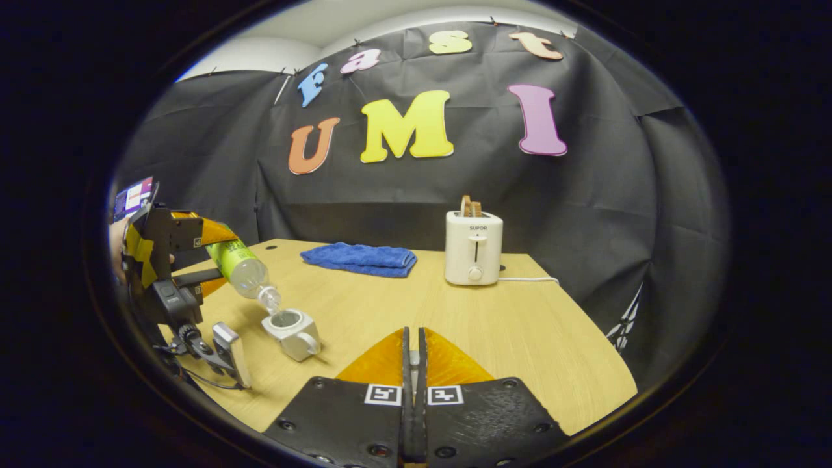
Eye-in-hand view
How wide is the boxy white toaster at pixel [472, 233] from the gripper's point of view?
1. 11.8 centimetres 2. 19.0 centimetres
1. 11.8 centimetres
Is the boxy white toaster at pixel [472, 233] or is the blue towel at pixel [388, 262] the farther one from the camera?
1. the boxy white toaster 2. the blue towel
2. the blue towel
